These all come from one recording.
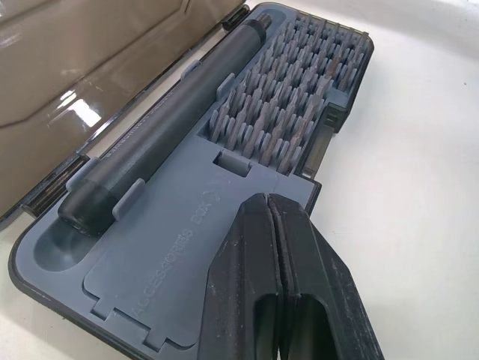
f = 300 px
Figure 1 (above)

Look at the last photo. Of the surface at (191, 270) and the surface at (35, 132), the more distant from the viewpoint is the surface at (35, 132).
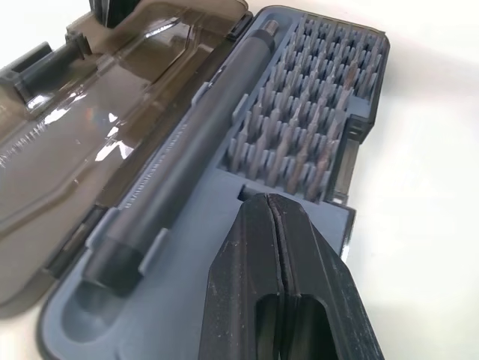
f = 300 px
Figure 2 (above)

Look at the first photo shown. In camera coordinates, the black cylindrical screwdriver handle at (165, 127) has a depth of 4.3 inches.
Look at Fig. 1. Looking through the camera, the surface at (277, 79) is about 5.6 inches away.
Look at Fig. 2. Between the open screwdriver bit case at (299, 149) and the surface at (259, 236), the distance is 2.2 inches.
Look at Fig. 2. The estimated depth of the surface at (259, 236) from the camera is 2.7 inches.
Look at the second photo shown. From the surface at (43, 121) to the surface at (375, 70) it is 6.3 inches.
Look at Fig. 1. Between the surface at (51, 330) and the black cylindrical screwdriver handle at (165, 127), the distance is 3.0 inches.
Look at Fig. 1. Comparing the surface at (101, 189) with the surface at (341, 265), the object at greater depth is the surface at (101, 189).
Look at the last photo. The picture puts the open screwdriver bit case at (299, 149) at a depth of 4.5 inches.
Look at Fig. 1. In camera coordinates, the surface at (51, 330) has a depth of 3.7 inches.
